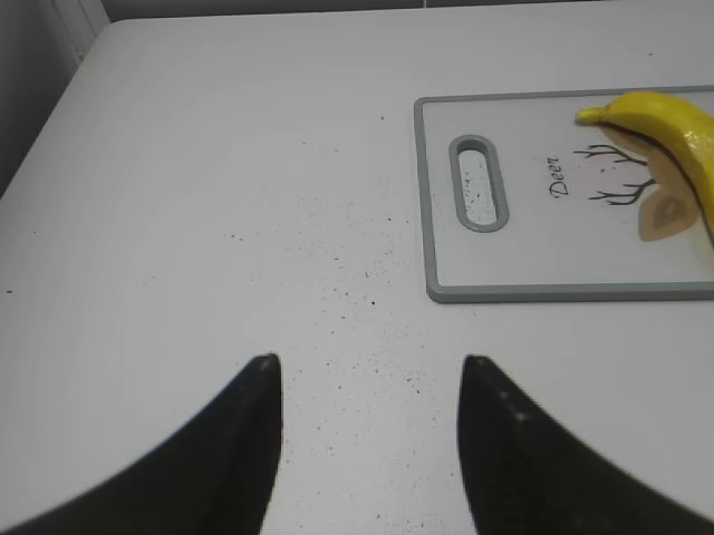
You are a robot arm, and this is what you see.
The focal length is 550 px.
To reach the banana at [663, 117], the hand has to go right.
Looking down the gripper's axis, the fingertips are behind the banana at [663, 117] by 36.5 centimetres.
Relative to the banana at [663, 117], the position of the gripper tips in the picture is lower.
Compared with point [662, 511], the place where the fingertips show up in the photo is higher.
